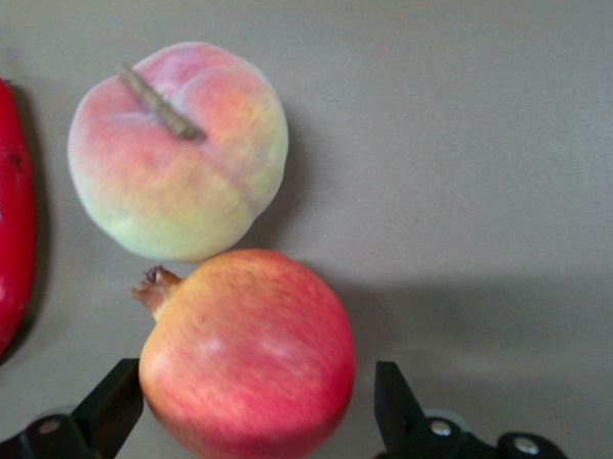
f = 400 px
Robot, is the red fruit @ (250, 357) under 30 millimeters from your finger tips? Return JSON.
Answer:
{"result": false}
